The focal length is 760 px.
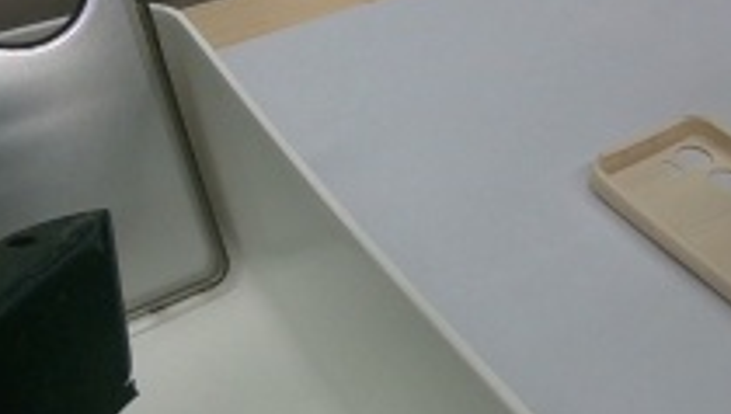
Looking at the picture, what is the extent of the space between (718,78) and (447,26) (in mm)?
163

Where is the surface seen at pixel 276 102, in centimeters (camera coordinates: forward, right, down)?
(40.1, -4.6, -5.5)

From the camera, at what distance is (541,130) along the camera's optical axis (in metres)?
0.38

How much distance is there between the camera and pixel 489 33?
0.45 meters

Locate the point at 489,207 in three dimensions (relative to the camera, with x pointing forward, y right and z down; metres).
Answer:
(0.338, 0.056, 0.000)

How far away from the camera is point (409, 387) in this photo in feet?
0.66

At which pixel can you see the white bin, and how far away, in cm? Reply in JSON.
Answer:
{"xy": [384, 339], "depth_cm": 20.1}

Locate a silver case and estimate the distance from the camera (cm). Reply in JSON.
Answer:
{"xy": [36, 60], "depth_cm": 26.6}

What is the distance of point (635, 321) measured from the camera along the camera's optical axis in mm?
286

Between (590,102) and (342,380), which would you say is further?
(590,102)

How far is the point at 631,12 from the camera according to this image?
1.550 feet

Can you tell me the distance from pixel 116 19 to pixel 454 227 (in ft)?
0.52

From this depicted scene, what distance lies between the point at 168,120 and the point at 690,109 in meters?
0.27

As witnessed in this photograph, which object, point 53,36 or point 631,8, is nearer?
point 53,36

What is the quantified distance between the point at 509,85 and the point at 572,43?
0.07m

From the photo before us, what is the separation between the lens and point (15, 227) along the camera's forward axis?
0.872 ft

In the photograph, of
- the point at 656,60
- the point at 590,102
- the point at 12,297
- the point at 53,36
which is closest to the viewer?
the point at 12,297

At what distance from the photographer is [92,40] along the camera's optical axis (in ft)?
0.90

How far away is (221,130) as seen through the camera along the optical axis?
0.27 meters
